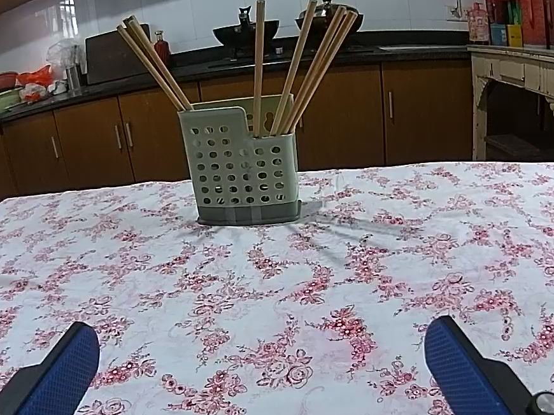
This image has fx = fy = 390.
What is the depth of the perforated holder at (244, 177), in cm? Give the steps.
Physical size ≈ 12.7 cm
Edge pixels: (190, 168), (296, 156)
Size in the image = √((296 − 190)² + (168 − 156)²) = 107 px
Depth = focal length × physical size ÷ size in the image = 390 × 12.7 ÷ 107 = 46.3 cm
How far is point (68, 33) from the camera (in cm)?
207.1
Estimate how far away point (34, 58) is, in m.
2.14
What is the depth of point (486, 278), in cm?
31.4
